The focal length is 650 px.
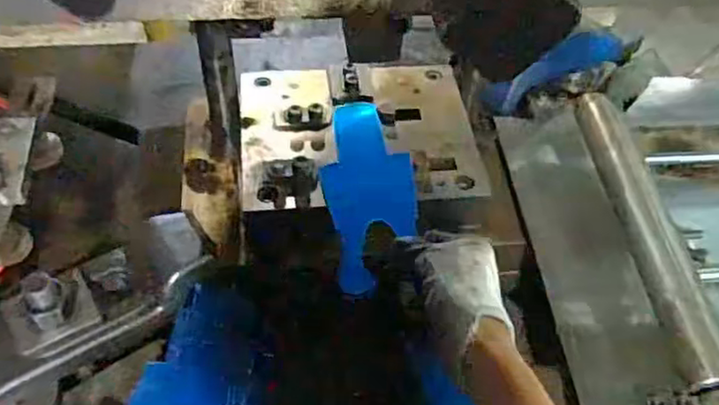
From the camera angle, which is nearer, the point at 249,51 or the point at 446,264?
the point at 446,264

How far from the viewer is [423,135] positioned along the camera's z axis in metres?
0.548

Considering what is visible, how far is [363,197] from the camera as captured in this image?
0.503 meters

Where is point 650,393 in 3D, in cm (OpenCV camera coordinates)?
(20.6, 13.5, 45.8)

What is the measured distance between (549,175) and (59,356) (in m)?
0.423

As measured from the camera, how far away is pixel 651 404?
0.453 meters

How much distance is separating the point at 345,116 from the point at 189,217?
0.516 ft

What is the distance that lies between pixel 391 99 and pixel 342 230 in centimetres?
14.9

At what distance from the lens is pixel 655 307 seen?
1.656 ft

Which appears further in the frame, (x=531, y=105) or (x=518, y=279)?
(x=531, y=105)

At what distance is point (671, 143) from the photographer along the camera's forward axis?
657 millimetres

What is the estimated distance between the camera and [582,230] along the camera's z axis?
54.8cm

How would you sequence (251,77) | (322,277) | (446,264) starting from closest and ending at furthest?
(446,264), (322,277), (251,77)

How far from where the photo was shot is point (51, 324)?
0.452 metres

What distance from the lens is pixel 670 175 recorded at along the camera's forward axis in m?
0.633

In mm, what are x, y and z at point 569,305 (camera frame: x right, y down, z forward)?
(162, 79, 499)

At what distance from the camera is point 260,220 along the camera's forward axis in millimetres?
504

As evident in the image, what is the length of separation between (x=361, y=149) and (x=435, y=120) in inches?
2.91

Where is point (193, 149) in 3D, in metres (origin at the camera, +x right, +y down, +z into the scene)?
(-0.152, -0.049, 0.595)

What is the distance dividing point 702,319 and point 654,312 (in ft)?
0.115

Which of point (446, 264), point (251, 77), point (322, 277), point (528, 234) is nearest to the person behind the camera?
point (446, 264)

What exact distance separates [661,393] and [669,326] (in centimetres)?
5.9

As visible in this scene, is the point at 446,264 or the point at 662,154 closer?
the point at 446,264
